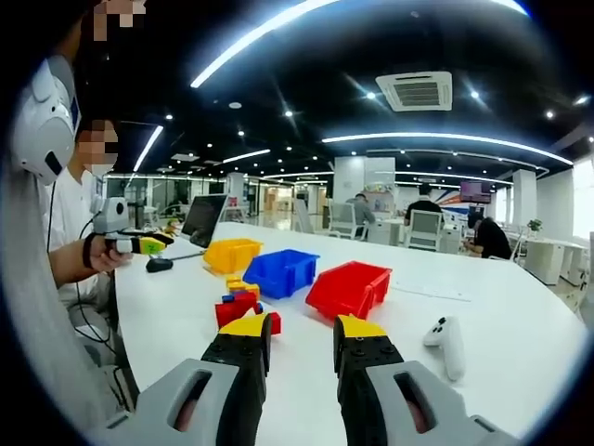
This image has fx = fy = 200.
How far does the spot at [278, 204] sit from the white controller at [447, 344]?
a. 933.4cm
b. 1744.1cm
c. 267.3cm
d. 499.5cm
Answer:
d. 499.5cm
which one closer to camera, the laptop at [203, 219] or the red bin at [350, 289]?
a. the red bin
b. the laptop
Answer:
a. the red bin
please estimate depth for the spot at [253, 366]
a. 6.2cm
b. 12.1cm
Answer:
a. 6.2cm
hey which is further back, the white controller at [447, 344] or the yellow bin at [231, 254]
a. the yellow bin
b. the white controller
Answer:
a. the yellow bin
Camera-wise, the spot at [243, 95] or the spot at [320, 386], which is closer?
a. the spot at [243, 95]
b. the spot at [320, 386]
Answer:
b. the spot at [320, 386]
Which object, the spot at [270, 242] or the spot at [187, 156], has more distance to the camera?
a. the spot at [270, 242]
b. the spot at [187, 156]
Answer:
b. the spot at [187, 156]
